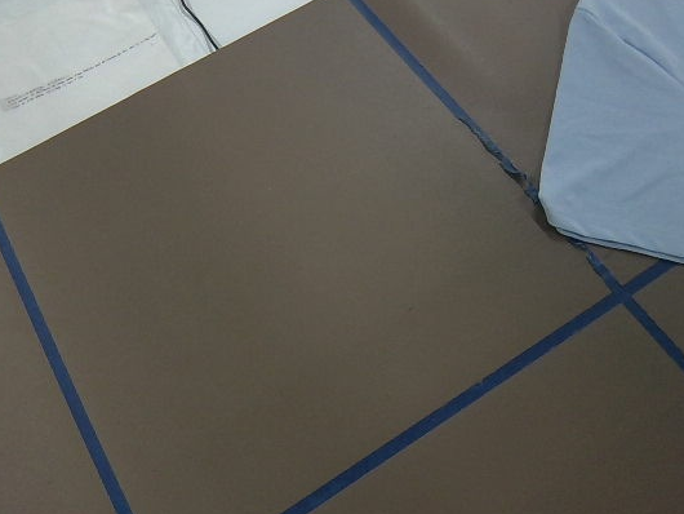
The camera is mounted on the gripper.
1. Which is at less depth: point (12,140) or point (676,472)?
Point (676,472).
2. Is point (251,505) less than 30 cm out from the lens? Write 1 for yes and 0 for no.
0
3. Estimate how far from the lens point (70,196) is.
52.9 cm.
